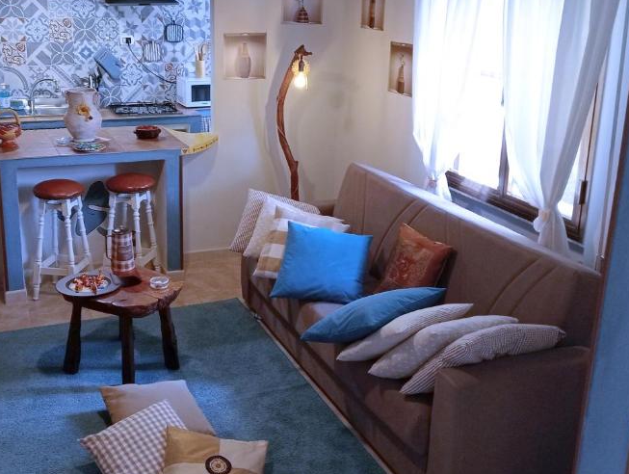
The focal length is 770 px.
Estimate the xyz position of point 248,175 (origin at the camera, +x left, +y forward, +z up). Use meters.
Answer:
(0.50, 5.79, 0.46)

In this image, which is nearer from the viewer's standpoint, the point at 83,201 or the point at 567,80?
the point at 567,80

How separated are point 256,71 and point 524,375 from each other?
3.34 m

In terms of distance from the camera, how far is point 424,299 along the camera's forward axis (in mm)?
3510

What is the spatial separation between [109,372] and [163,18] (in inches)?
169

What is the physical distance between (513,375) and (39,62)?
18.2 ft

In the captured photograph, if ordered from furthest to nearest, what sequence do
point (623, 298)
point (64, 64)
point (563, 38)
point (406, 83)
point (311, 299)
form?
point (64, 64)
point (406, 83)
point (311, 299)
point (563, 38)
point (623, 298)

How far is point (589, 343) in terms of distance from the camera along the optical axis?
313cm

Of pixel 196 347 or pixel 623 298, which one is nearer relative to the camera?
pixel 623 298

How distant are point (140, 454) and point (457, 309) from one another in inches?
56.4

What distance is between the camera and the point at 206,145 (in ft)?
17.4

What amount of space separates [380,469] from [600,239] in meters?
1.37

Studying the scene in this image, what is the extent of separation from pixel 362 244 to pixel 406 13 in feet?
5.47

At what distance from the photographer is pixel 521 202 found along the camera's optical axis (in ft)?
13.4

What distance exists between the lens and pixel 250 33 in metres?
5.43

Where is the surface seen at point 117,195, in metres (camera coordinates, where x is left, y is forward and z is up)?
(1.31, 5.02, 0.28)

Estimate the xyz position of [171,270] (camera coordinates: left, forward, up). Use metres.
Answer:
(1.00, 5.38, -0.23)

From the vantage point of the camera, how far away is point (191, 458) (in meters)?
3.13

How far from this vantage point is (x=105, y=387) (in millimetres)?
3639

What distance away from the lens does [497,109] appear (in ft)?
13.8

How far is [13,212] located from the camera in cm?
470

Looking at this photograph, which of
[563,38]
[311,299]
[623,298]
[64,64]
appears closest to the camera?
[623,298]
